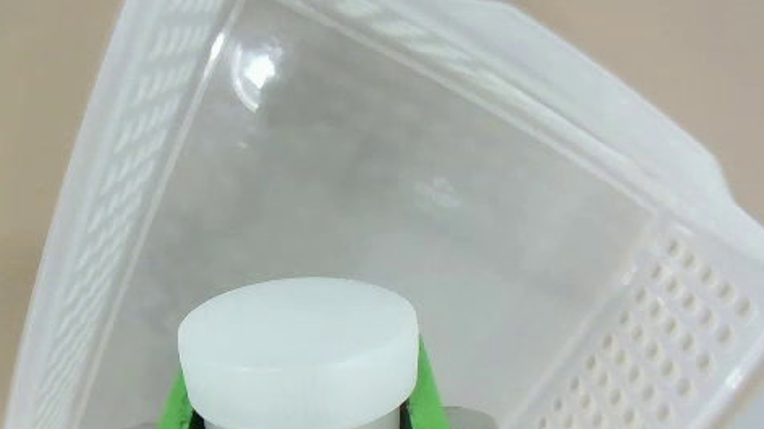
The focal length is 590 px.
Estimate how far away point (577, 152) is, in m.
0.197
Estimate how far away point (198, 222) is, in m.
0.211
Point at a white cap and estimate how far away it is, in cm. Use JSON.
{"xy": [288, 358], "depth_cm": 11.0}
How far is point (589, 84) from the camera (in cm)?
11.7
